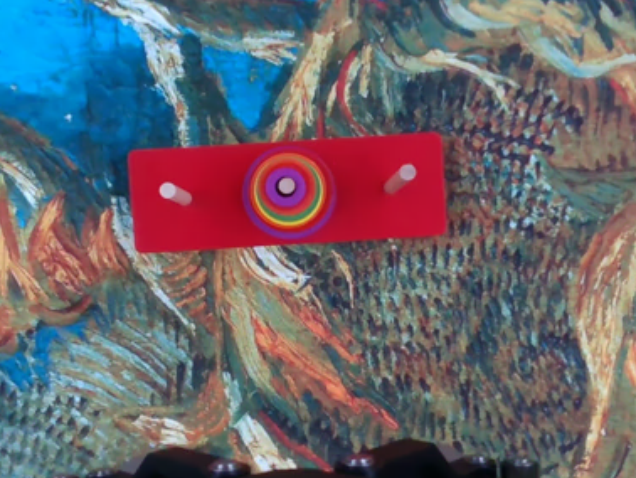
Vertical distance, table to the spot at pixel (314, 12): 0.00 meters.
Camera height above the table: 0.44 meters.
